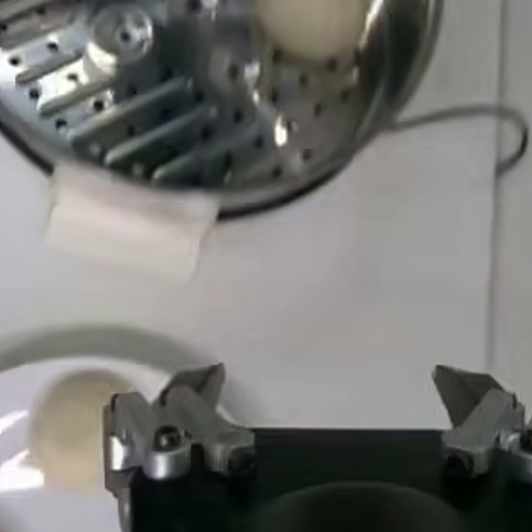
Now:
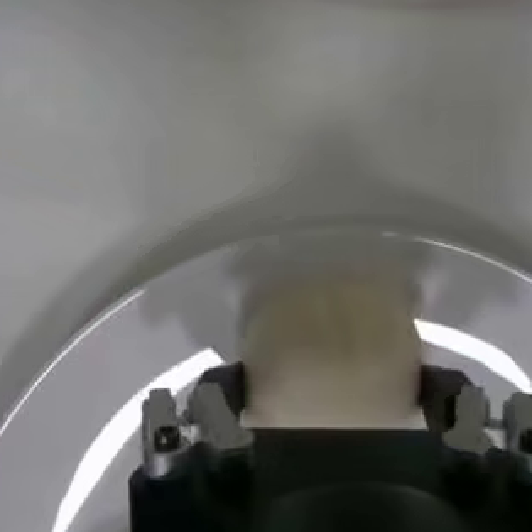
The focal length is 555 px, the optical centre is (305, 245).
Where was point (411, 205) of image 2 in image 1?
[155, 340]
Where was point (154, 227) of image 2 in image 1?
[9, 337]
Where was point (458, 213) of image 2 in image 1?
[180, 347]
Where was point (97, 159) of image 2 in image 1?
out of view
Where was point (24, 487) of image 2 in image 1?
out of view
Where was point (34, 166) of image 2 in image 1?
out of view
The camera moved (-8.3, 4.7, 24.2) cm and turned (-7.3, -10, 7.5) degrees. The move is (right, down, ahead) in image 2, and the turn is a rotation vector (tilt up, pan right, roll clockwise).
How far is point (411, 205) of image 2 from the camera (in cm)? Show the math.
In image 1: (155, 340)
Lens distortion: small
Without the rotation = (155, 340) rotated by (7.3, 10, -7.5) degrees = (265, 278)
Parallax in x = 265 − 411 = -146 px
Pixels from centre = 265 − 305 = -40 px
Depth = (focal length × move right − pixels from centre × move ahead) ÷ parallax = (555 × (-8.3) − (-40) × 24.2) ÷ (-146) = (-4606.5 − (-968)) ÷ (-146) = -3638.5 ÷ (-146) = 24.9 cm
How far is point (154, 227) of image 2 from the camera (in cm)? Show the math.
In image 1: (9, 337)
Lens distortion: small
Without the rotation = (9, 337) rotated by (7.3, 10, -7.5) degrees = (136, 290)
Parallax in y = 290 − 227 = 63 px
Pixels from centre = 290 − 245 = 45 px
Depth = (focal length × move down − pixels from centre × move ahead) ÷ parallax = (555 × 4.7 − 45 × 24.2) ÷ 63 = (2608.5 − 1089) ÷ 63 = 1519.5 ÷ 63 = 24.1 cm
